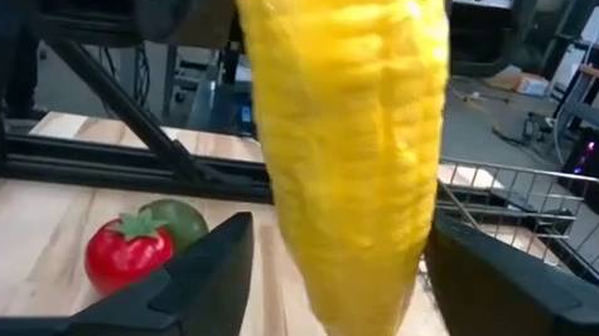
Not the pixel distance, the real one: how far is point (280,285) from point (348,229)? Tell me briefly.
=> About 34.5 centimeters, straight-line.
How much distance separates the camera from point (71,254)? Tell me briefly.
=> That's 38.4 centimeters.
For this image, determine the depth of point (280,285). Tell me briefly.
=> Estimated at 40.9 centimeters.
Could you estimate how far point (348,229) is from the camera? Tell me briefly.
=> Looks like 8.2 centimeters.
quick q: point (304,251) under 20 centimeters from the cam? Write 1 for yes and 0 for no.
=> 1
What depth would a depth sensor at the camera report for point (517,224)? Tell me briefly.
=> About 61.3 centimeters.
